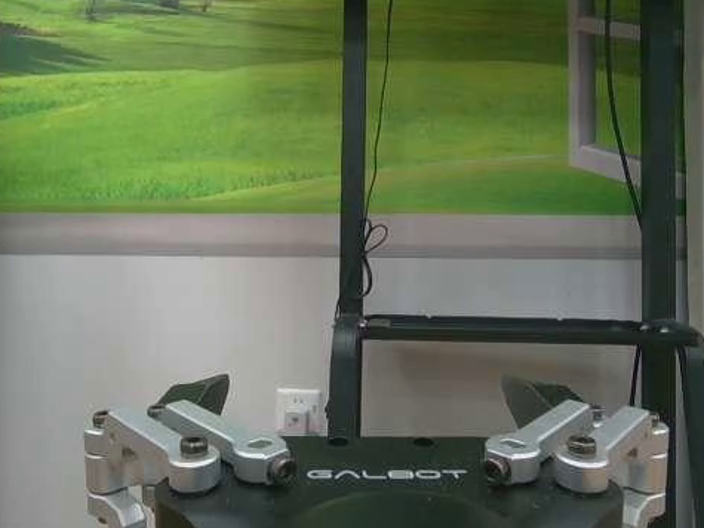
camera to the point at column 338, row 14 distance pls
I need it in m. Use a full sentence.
The depth of the point at column 338, row 14 is 1.113 metres.

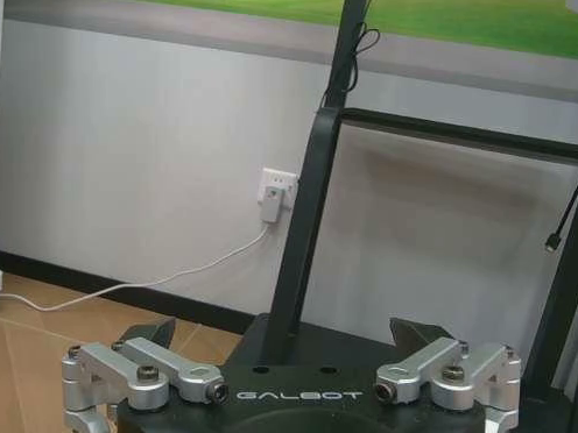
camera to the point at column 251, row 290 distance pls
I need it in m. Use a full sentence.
The depth of the point at column 251, row 290 is 1.139 metres.

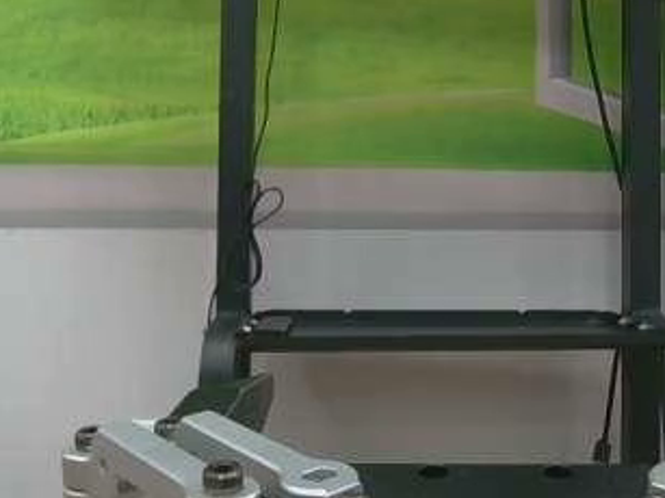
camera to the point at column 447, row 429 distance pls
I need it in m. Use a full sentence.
The depth of the point at column 447, row 429 is 1.170 metres.

